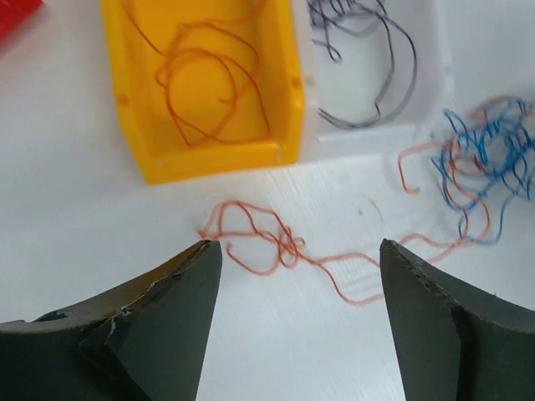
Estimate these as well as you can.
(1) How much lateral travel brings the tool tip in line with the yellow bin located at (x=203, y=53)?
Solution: left: 8.4 cm
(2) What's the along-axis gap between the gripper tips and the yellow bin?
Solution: around 21.4 cm
